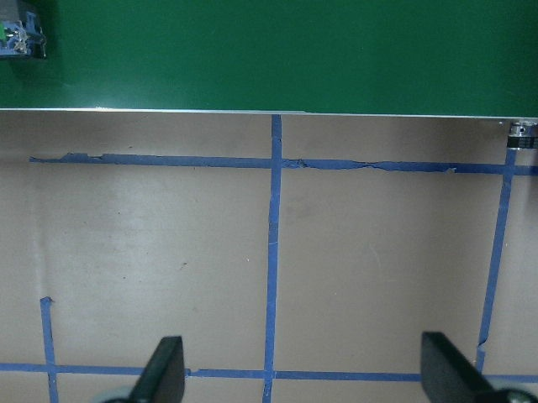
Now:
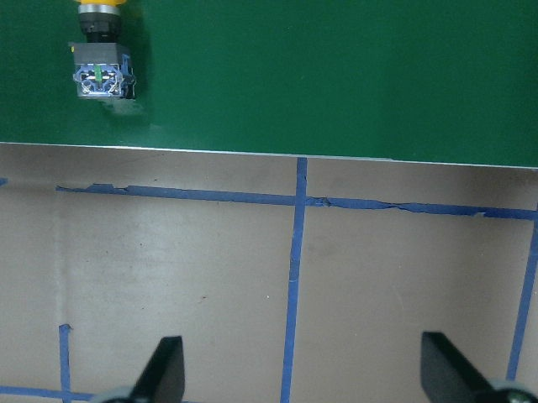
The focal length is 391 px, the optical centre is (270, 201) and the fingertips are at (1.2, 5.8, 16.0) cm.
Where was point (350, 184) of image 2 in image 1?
[325, 144]
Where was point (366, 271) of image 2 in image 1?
[343, 231]
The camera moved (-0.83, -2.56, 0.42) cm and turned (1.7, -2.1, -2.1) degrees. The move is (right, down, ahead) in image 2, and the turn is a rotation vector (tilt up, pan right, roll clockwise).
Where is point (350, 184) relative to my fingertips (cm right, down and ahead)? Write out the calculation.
Same point in image 1: (325, 144)
Lens distortion: small
With the camera's turn undone = (325, 144) rotated by (-1.7, 2.1, 2.1) degrees = (341, 158)
Parallax in y = 158 − 184 = -26 px
Pixels from centre = 158 − 201 = -43 px
Depth = (focal length × move down − pixels from centre × move ahead) / parallax = (391 × (-2.56) − (-43) × 0.42) / (-26) = (-1000.96 − (-18.06)) / (-26) = -982.9 / (-26) = 37.8 cm
Right of the camera = (x − centre x) × depth / focal length = (350 − 270) × 37.8 / 391 = 7.7 cm
Down from the camera = (y − centre y) × depth / focal length = (184 − 201) × 37.8 / 391 = -1.6 cm
Offset = (right, down, depth) − fingertips = (7.7, -1.6, 37.8) − (1.2, 5.8, 16.0) = (6.5, -7.4, 21.8) cm
Between the fingers? no
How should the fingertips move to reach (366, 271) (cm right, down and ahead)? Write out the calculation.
Same point in image 1: (343, 231)
Lens distortion: small
With the camera's turn undone = (343, 231) rotated by (-1.7, 2.1, 2.1) degrees = (357, 246)
Parallax in y = 246 − 271 = -25 px
Pixels from centre = 246 − 201 = 45 px
Depth = (focal length × move down − pixels from centre × move ahead) / parallax = (391 × (-2.56) − 45 × 0.42) / (-25) = (-1000.96 − 18.9) / (-25) = -1019.86 / (-25) = 40.8 cm
Right of the camera = (x − centre x) × depth / focal length = (366 − 270) × 40.8 / 391 = 10.0 cm
Down from the camera = (y − centre y) × depth / focal length = (271 − 201) × 40.8 / 391 = 7.3 cm
Offset = (right, down, depth) − fingertips = (10.0, 7.3, 40.8) − (1.2, 5.8, 16.0) = (8.8, 1.5, 24.8) cm
Between the fingers? no
